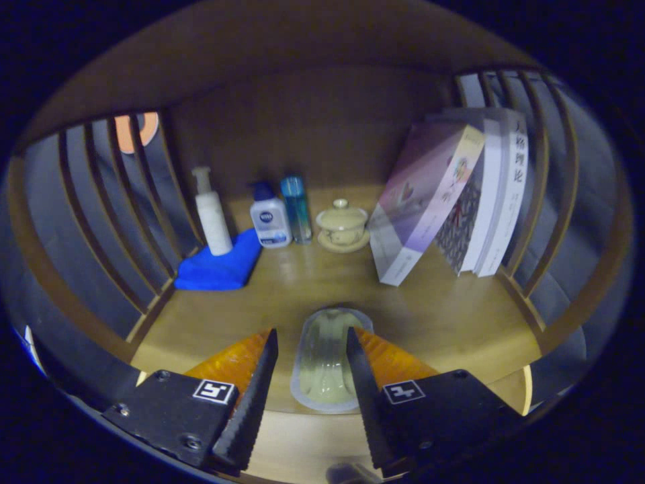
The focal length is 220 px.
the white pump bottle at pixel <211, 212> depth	0.336 metres.
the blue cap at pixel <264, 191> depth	0.326 metres.
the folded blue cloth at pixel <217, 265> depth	0.311 metres.
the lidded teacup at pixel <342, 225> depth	0.316 metres.
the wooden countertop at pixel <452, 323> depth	0.195 metres.
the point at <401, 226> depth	0.253 metres.
